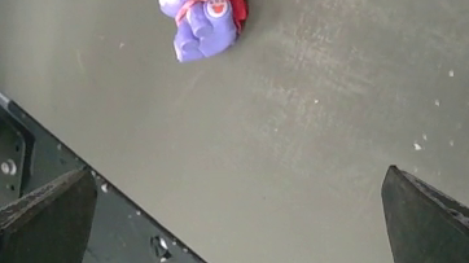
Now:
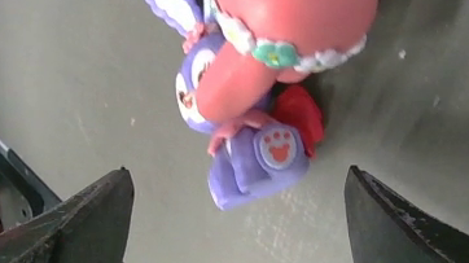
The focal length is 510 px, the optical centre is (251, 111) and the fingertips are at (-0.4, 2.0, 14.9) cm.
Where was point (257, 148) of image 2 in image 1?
[205, 8]
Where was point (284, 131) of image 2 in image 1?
out of view
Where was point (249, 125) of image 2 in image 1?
out of view
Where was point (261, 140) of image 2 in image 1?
[207, 3]
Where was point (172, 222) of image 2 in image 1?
[143, 119]
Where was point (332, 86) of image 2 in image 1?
out of view
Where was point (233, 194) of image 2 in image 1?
[189, 42]
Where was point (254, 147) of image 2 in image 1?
[203, 8]
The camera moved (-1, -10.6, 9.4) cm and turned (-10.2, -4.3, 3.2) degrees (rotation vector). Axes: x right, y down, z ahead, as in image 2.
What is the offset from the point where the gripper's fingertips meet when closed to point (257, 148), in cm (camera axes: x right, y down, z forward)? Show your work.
In image 1: (205, 8)
Lens distortion: small
Without the rotation = (205, 8) rotated by (10.2, 4.3, -3.2) degrees = (233, -89)
Parallax in y = -89 - 148 = -237 px
Pixels from centre = -89 - 111 = -200 px
Depth = (focal length * move down - pixels from centre * move ahead) / parallax = (510 * (-10.6) - (-200) * 9.4) / (-237) = (-5406 - (-1880)) / (-237) = -3526 / (-237) = 14.9 cm
Right of the camera = (x - centre x) * depth / focal length = (257 - 251) * 14.9 / 510 = 0.2 cm
Down from the camera = (y - centre y) * depth / focal length = (148 - 111) * 14.9 / 510 = 1.1 cm
From the fingertips = (right, down, depth) - fingertips = (0.2, 1.1, 14.9) - (-0.4, 2.0, 14.9) = (0.6, -0.9, 0.0) cm
Between the fingers? maybe
